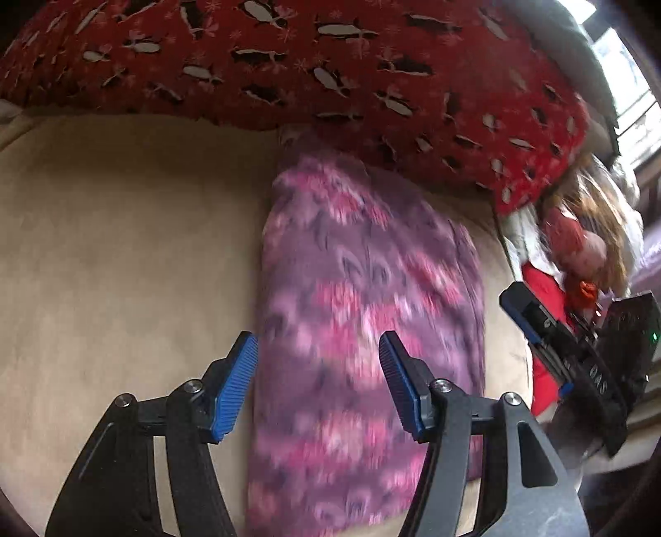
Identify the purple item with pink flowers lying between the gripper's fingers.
It is a piece of floral fabric, folded into a long shape.
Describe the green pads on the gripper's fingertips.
The pads on the gripper's fingertips are blue, not green.
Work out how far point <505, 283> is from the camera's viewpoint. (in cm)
30.5 centimeters
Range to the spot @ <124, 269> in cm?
13.6 centimeters
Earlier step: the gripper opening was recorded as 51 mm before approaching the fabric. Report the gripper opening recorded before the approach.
The recorded gripper opening was 51 mm.
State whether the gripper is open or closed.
It is open.
